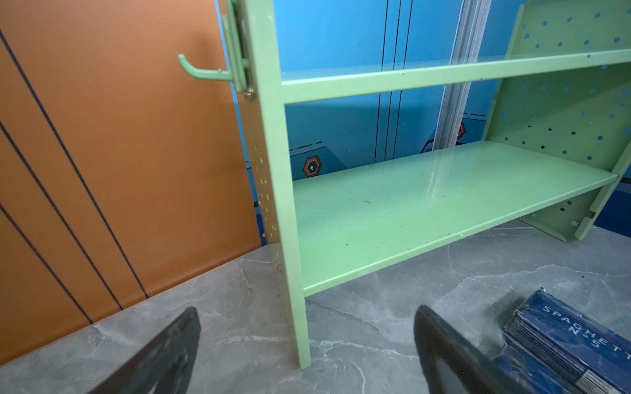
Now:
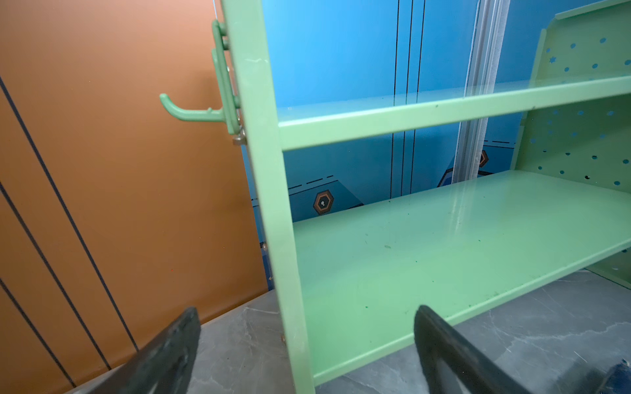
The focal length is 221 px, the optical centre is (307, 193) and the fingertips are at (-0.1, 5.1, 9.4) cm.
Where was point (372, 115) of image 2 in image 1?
[363, 77]
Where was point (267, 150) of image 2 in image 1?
[273, 104]
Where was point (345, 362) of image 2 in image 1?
[328, 280]
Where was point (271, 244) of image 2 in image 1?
[276, 193]
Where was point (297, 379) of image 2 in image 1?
[292, 289]
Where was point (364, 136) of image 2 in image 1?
[356, 95]
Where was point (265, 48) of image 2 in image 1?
[272, 8]
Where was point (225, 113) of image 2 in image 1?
[233, 73]
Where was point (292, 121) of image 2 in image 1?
[294, 80]
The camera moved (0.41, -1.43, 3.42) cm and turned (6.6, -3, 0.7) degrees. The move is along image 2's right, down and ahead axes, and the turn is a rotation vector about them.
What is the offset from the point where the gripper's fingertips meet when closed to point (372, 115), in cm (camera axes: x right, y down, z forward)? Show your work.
In image 1: (363, 77)
Lens distortion: small, but non-square pixels can throw off triangulation
Estimated depth: about 9.8 cm
Right of the camera: about 2.9 cm
Down from the camera: about -3.2 cm
Offset = (right, down, depth) - fingertips = (2.9, -3.2, 9.8) - (-0.1, 5.1, 9.4) = (3.0, -8.3, 0.4) cm
Would closing now pinch that exact spot? no
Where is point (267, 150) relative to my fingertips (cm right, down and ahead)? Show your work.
In image 1: (273, 104)
Lens distortion: small
With the camera's turn undone = (273, 104) rotated by (-6.6, 3, -0.7) degrees = (285, 133)
Disparity in x = 285 - 267 = 18 px
Pixels from centre = 285 - 307 = -22 px
Depth = (focal length * move right - pixels from centre * move ahead) / disparity = (221 * 0.41 - (-22) * 3.42) / 18 = (90.61 - (-75.24)) / 18 = 165.85 / 18 = 9.2 cm
Right of the camera = (x - centre x) * depth / focal length = (267 - 307) * 9.2 / 221 = -1.7 cm
Down from the camera = (y - centre y) * depth / focal length = (150 - 193) * 9.2 / 221 = -1.8 cm
Offset = (right, down, depth) - fingertips = (-1.7, -1.8, 9.2) - (-0.1, 5.1, 9.4) = (-1.6, -6.9, -0.2) cm
Would closing now pinch that exact spot? no
